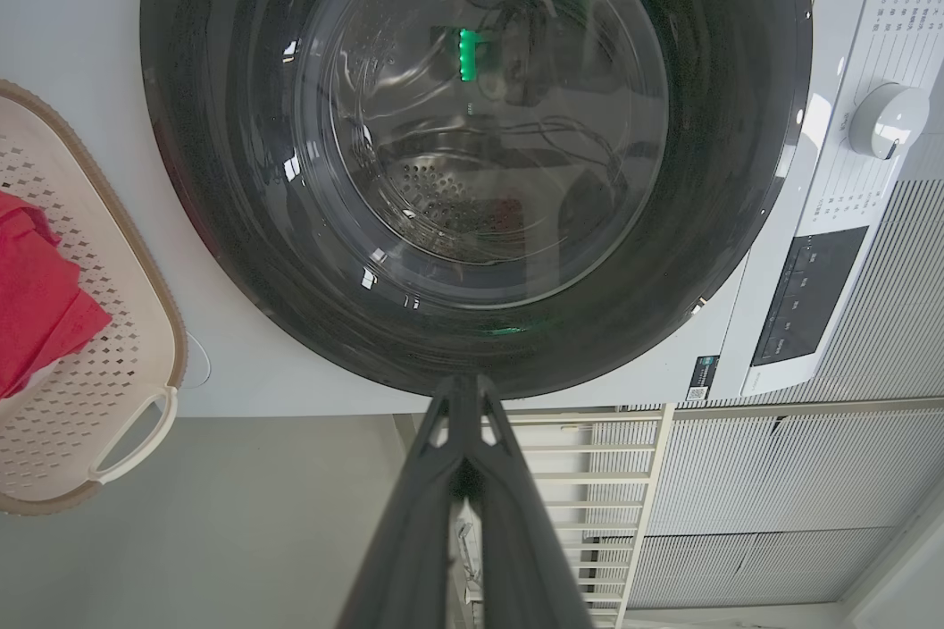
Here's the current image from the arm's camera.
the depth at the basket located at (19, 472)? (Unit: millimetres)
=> Looks like 320 mm.
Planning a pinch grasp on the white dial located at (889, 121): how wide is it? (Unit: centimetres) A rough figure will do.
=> My estimate is 5 cm.
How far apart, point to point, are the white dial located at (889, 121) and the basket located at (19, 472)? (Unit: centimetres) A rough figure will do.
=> approx 73 cm
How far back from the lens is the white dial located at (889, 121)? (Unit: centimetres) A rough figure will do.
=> The white dial located at (889, 121) sits about 32 cm away.
